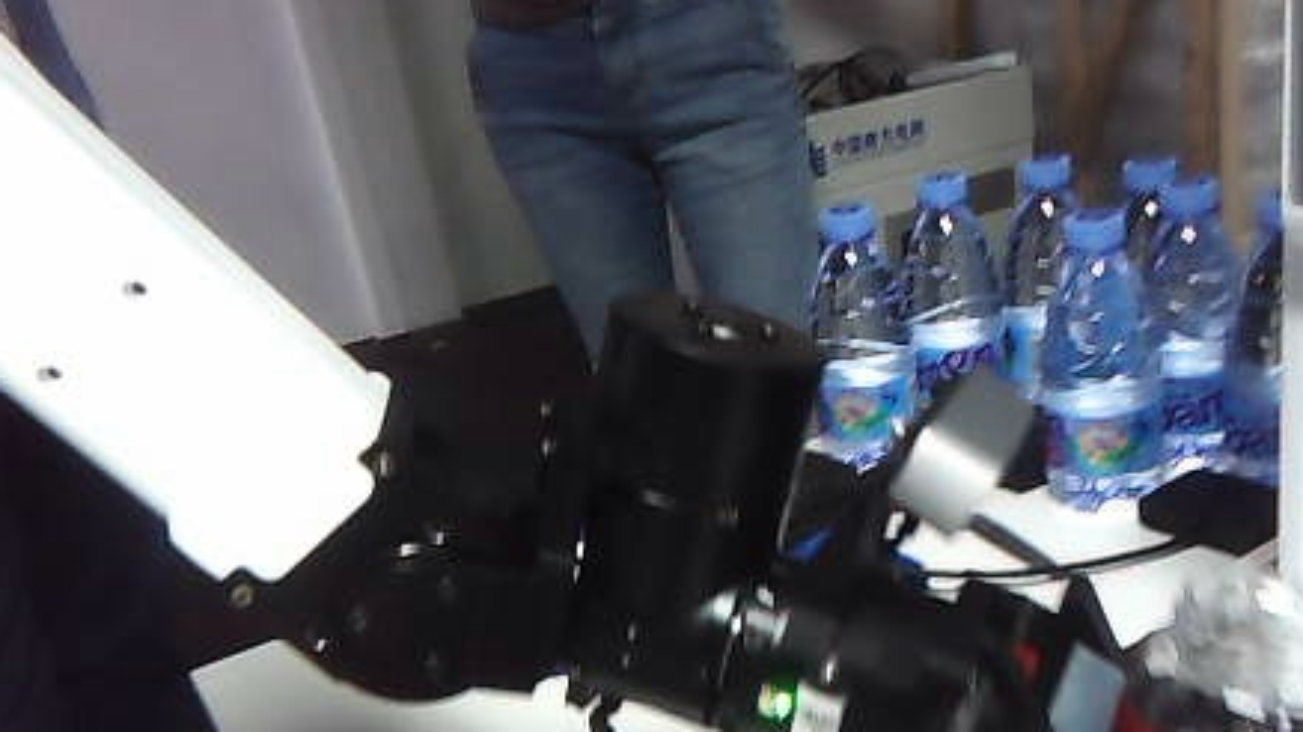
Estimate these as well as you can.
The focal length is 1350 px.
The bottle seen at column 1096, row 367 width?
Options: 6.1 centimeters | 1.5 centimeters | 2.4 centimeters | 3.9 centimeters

6.1 centimeters

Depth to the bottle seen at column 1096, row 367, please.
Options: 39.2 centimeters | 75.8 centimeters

75.8 centimeters

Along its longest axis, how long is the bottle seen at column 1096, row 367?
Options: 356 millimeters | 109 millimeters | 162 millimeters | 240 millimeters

162 millimeters

